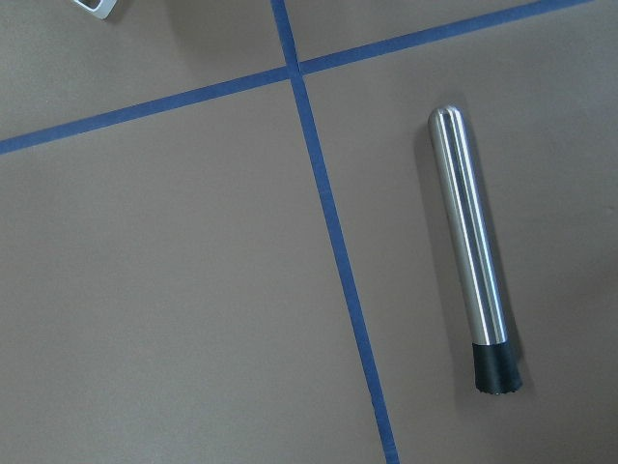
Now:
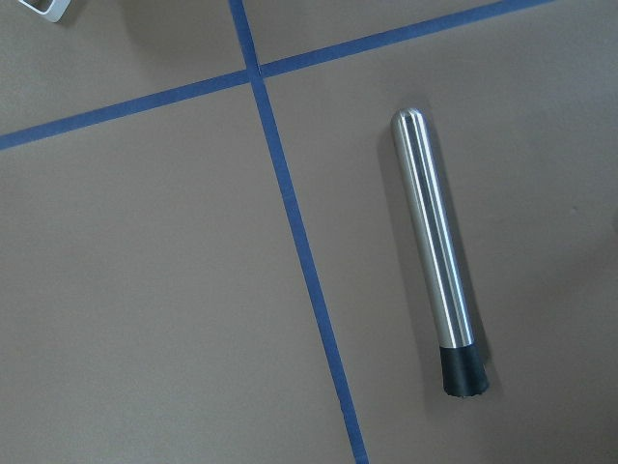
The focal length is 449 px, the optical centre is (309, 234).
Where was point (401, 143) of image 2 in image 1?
[438, 140]
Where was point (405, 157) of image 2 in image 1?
[442, 154]
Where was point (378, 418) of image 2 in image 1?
[408, 413]
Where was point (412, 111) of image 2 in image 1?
[450, 109]
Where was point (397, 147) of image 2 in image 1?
[434, 144]
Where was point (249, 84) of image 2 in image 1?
[289, 81]
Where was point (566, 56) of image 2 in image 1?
[605, 56]
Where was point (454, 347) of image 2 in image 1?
[487, 344]
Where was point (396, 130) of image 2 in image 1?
[433, 128]
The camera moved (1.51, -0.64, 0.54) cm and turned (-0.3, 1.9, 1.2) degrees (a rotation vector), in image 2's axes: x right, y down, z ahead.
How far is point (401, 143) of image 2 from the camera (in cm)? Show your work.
Same point in image 1: (438, 140)
Lens distortion: small
Without the rotation = (438, 140) rotated by (0.3, -1.9, -1.2) degrees = (420, 136)
Shift in x = 420 - 401 = 19 px
Pixels from centre = 420 - 309 = 111 px
Depth = (focal length × move right - pixels from centre × move ahead) / shift = (449 × 1.51 - 111 × 0.54) / 19 = (677.99 - 59.94) / 19 = 618.05 / 19 = 32.5 cm
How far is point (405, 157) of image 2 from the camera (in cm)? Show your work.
Same point in image 1: (442, 154)
Lens distortion: small
Without the rotation = (442, 154) rotated by (0.3, -1.9, -1.2) degrees = (424, 150)
Shift in x = 424 - 405 = 19 px
Pixels from centre = 424 - 309 = 115 px
Depth = (focal length × move right - pixels from centre × move ahead) / shift = (449 × 1.51 - 115 × 0.54) / 19 = (677.99 - 62.1) / 19 = 615.89 / 19 = 32.4 cm
